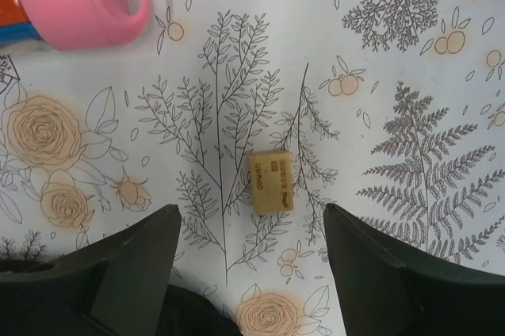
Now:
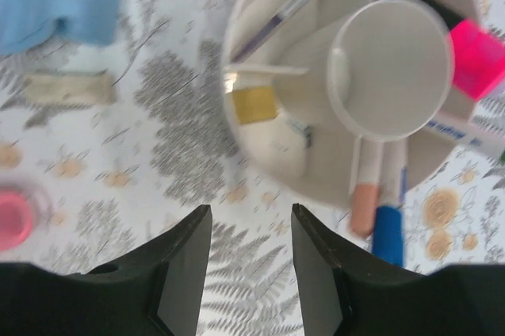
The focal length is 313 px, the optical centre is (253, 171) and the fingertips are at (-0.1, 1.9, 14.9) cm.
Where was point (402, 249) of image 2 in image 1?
out of view
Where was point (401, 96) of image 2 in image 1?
out of view
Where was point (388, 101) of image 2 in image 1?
out of view
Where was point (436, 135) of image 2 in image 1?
out of view
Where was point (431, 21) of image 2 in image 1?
out of view
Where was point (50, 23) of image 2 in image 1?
out of view
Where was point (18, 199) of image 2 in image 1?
out of view
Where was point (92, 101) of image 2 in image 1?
out of view
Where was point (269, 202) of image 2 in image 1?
[493, 69]
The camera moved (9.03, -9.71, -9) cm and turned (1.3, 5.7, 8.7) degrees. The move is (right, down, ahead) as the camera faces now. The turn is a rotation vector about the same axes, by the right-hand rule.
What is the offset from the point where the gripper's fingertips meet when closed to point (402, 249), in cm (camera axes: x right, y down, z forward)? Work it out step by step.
Match in image 1: out of view, so can't triangulate
Depth ≈ 15.1 cm
Right of the camera = (x − centre x) × depth / focal length = (402 − 253) × 15.1 / 313 = 7.2 cm
Down from the camera = (y − centre y) × depth / focal length = (249 − 171) × 15.1 / 313 = 3.8 cm
Offset = (right, down, depth) − fingertips = (7.2, 3.8, 15.1) − (-0.1, 1.9, 14.9) = (7.3, 1.9, 0.2) cm
Would closing now pinch that exact spot? no
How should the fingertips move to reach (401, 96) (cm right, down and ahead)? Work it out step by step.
Match in image 1: out of view, so can't triangulate
Depth ≈ 15.8 cm
Right of the camera = (x − centre x) × depth / focal length = (401 − 253) × 15.8 / 313 = 7.5 cm
Down from the camera = (y − centre y) × depth / focal length = (96 − 171) × 15.8 / 313 = -3.8 cm
Offset = (right, down, depth) − fingertips = (7.5, -3.8, 15.8) − (-0.1, 1.9, 14.9) = (7.6, -5.7, 0.9) cm
Would closing now pinch that exact spot? no
